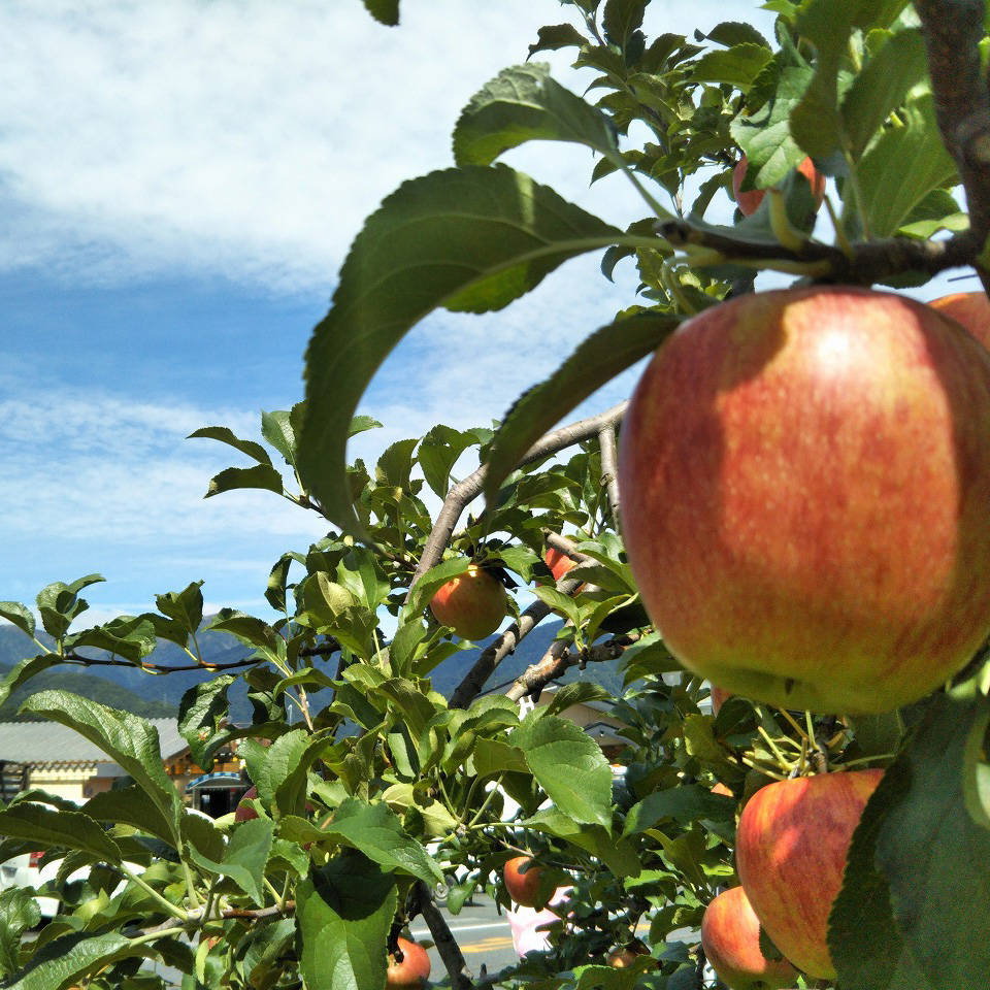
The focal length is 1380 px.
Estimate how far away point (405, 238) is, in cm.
36.4
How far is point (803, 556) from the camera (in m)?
0.354
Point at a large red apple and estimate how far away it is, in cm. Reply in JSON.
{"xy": [799, 857], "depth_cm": 52.8}
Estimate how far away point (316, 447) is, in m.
0.368
